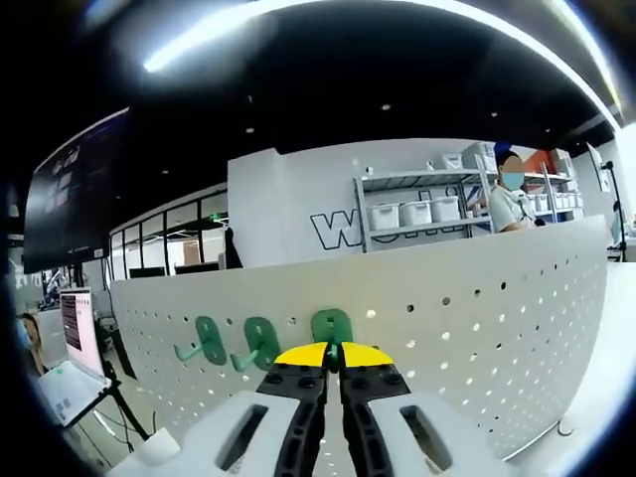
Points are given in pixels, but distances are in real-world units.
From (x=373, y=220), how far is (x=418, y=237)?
3.048 ft

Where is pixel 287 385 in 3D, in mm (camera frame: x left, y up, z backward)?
(15, -51, -62)

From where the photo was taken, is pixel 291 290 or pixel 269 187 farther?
pixel 269 187

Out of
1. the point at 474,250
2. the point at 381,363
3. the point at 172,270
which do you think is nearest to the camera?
the point at 381,363

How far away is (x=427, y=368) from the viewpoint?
0.390 feet

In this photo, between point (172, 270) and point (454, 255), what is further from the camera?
point (172, 270)

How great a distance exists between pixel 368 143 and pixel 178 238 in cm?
386.7

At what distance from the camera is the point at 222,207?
324.0 cm

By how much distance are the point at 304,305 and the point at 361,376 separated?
0.218ft

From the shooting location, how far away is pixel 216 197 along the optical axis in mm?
3249

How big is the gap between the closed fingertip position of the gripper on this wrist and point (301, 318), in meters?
0.03

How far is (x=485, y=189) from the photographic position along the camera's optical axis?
1.92 m

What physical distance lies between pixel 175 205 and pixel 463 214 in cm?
502.0

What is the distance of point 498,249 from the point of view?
0.376 ft

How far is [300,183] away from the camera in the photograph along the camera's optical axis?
8.674ft

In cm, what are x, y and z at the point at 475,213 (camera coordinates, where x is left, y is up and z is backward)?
(-174.6, 37.5, -208.3)

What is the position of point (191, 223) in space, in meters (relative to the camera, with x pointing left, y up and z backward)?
(2.624, 0.398, -3.320)

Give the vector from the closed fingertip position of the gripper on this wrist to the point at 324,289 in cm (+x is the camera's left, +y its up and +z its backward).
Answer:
(1.5, 2.7, 0.0)

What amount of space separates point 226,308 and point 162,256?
4.76 meters

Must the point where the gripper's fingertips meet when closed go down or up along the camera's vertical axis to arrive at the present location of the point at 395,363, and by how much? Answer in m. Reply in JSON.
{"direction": "down", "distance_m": 0.026}

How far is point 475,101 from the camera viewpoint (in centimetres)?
174.3

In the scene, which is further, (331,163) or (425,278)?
(331,163)

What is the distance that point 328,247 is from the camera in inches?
103.89

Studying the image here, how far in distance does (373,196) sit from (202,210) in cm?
295.7

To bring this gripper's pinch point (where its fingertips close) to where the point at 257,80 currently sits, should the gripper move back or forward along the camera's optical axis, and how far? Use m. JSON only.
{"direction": "forward", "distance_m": 1.387}

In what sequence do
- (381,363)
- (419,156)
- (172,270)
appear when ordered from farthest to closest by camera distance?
(172,270) > (419,156) > (381,363)

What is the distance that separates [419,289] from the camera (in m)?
0.12
